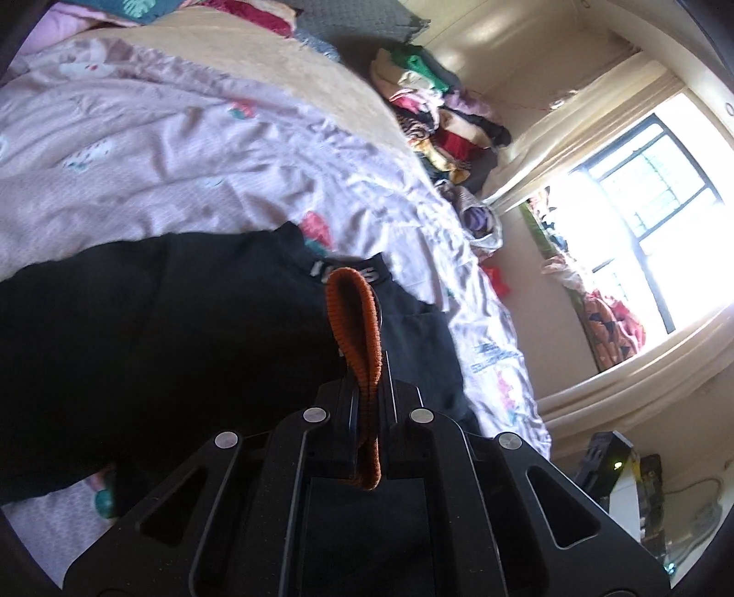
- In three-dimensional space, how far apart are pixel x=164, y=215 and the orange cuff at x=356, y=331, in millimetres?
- around 210 millimetres
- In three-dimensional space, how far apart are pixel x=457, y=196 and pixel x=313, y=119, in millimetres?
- around 1330 millimetres
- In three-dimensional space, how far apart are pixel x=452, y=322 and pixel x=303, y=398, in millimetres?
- around 318 millimetres
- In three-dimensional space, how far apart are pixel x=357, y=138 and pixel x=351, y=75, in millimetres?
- around 1052 millimetres
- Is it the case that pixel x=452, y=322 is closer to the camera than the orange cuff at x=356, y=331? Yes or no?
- no
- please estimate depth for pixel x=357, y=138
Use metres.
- around 0.544 metres
